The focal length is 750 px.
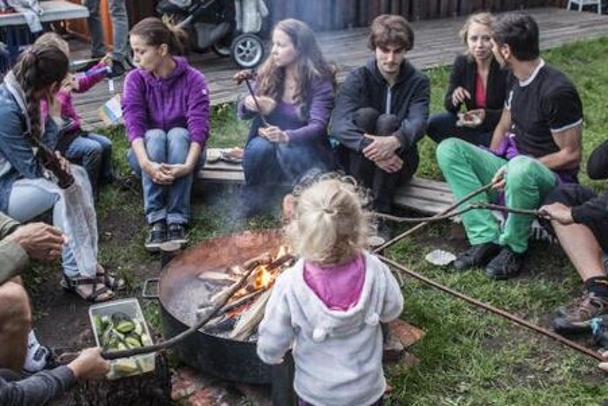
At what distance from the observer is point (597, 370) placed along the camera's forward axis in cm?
341

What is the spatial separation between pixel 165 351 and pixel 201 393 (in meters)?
0.29

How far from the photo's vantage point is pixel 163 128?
187 inches

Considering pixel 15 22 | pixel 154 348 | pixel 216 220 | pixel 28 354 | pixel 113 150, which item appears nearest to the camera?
pixel 154 348

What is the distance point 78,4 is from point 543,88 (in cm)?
619

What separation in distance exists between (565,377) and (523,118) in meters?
1.56

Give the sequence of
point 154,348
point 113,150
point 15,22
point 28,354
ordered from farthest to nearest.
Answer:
point 15,22, point 113,150, point 28,354, point 154,348

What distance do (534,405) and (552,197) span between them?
4.09 ft

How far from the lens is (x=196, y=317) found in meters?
3.40

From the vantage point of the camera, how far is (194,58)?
854cm

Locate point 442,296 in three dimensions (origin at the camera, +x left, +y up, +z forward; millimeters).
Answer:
(-739, -494, 4008)

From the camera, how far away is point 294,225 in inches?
97.4

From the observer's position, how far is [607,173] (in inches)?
160

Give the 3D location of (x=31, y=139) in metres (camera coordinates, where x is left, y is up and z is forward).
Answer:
(1.38, 0.32, 3.80)

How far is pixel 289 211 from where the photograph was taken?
147 inches

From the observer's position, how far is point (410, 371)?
10.9 feet

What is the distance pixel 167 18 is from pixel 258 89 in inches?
141

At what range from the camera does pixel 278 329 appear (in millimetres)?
2469

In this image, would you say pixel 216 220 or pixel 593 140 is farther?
pixel 593 140

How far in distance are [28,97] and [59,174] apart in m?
0.41

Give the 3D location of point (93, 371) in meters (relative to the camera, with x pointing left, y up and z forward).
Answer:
(0.65, -0.52, 2.34)

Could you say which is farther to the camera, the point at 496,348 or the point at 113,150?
the point at 113,150

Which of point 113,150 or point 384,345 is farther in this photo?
point 113,150
